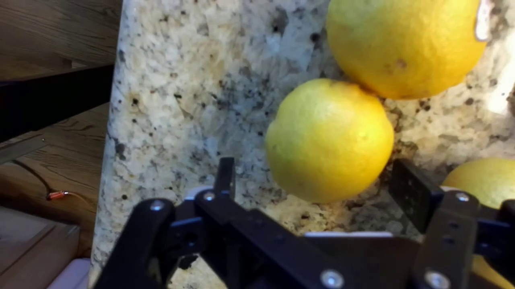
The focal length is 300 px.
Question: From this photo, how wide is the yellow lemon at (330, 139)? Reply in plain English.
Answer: Just about 5.6 cm.

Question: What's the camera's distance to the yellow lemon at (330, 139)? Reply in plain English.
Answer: The yellow lemon at (330, 139) sits about 12.8 cm away.

